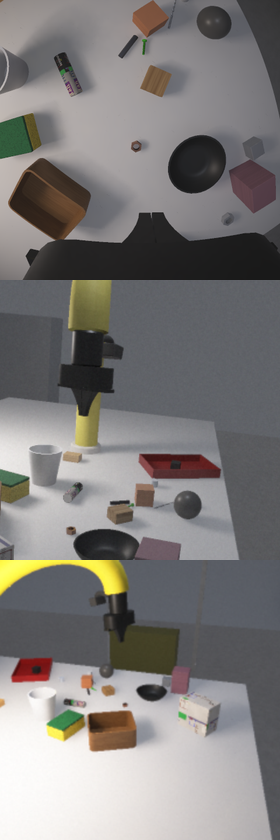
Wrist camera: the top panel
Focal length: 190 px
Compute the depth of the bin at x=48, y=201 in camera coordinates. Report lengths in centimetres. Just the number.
33.1

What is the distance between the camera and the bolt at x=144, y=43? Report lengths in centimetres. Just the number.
27.3

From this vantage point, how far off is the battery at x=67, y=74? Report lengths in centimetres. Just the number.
26.2

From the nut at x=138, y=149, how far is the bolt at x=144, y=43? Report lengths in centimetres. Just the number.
17.2

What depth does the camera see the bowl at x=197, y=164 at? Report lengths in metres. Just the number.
0.331

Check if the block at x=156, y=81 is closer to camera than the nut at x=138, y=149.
Yes.

